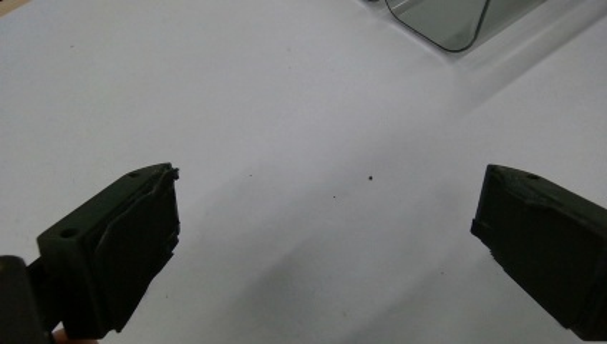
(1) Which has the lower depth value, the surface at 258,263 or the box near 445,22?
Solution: The surface at 258,263.
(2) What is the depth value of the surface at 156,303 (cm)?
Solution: Roughly 12.6 centimetres from the viewpoint.
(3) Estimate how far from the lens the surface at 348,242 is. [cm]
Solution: 12.2 centimetres or so.
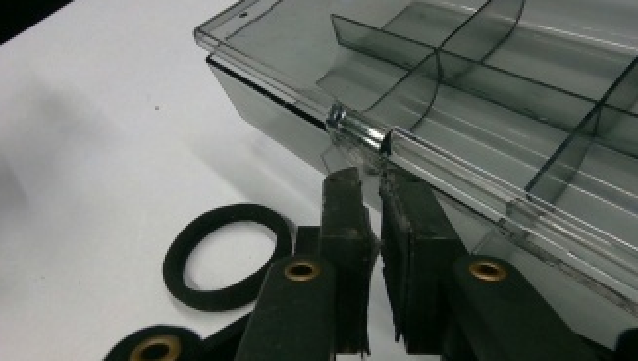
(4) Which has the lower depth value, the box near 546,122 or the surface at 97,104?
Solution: The box near 546,122.
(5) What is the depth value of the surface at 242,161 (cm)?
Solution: Roughly 19.2 centimetres from the viewpoint.
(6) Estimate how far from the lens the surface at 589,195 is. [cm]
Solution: 13.0 centimetres or so.
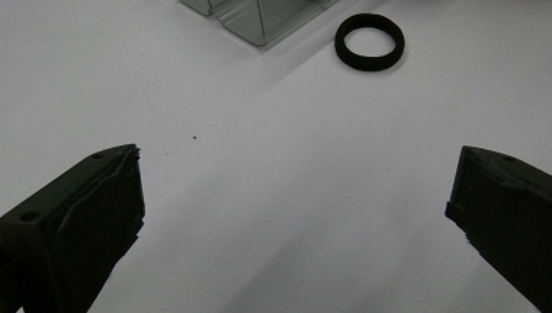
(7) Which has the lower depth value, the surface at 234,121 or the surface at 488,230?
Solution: The surface at 488,230.
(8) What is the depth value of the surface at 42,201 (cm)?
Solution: Roughly 6.1 centimetres from the viewpoint.
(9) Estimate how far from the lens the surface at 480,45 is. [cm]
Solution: 18.7 centimetres or so.
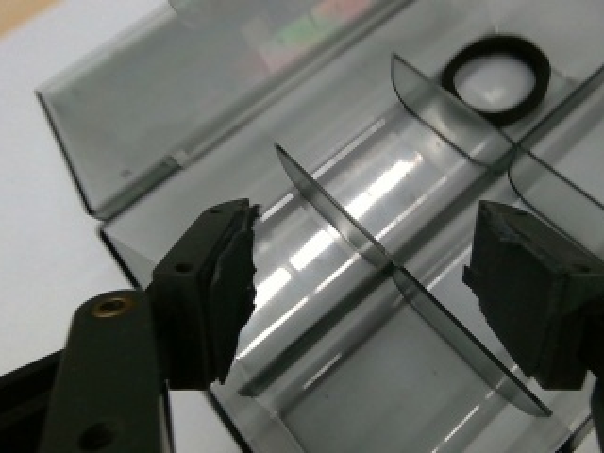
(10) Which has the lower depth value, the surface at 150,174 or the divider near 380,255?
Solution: The divider near 380,255.
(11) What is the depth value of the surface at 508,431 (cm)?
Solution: Roughly 12.3 centimetres from the viewpoint.
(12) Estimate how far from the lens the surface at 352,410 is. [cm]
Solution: 13.3 centimetres or so.
